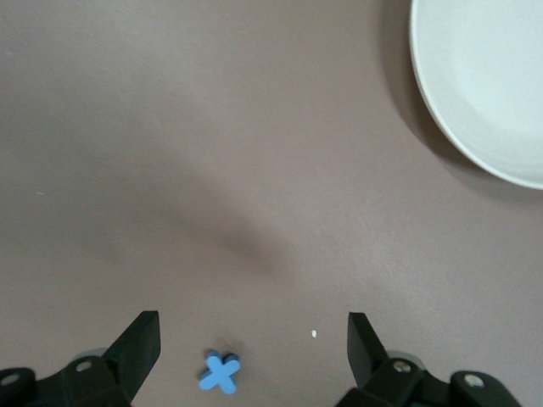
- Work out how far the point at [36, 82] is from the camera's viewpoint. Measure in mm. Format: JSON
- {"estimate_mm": 197}
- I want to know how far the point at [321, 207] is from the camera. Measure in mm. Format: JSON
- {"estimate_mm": 219}
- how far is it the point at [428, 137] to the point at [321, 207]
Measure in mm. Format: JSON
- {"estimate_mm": 87}
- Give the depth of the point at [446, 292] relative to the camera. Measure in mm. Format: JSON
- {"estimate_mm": 232}
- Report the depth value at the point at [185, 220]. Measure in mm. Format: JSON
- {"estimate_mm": 211}
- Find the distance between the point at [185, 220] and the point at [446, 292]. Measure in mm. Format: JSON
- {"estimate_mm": 188}
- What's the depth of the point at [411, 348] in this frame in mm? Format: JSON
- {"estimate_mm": 233}
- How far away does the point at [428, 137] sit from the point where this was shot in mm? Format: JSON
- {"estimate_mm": 222}
